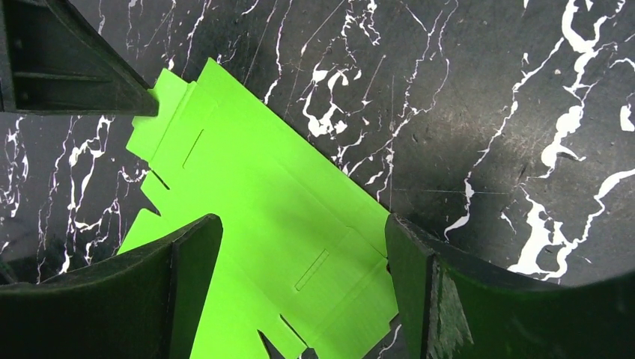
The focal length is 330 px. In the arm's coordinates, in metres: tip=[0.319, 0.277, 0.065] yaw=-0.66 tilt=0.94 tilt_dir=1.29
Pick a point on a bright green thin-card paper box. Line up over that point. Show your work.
Bright green thin-card paper box: at (300, 273)
Spot straight below the gripper: (340, 210)
Error right in the picture ≈ -0.028 m
Error up in the picture ≈ -0.042 m
Picture right, in the arm's axes = (cos(yaw), sin(yaw)) = (cos(-0.66), sin(-0.66)) = (0.790, -0.613)
Picture up, in the arm's axes = (-sin(yaw), cos(yaw)) = (0.613, 0.790)
Move = error right × picture right + error up × picture up = -0.028 × (0.790, -0.613) + (-0.042) × (0.613, 0.790) = (-0.048, -0.016) m
Goal = tip + move = (0.319, 0.277) + (-0.048, -0.016) = (0.271, 0.261) m
Length of the move = √((-0.048)² + (-0.016)²) = 0.051 m
Lined up before moving (within 0.02 m)? 0.051 ≥ 0.02, so no
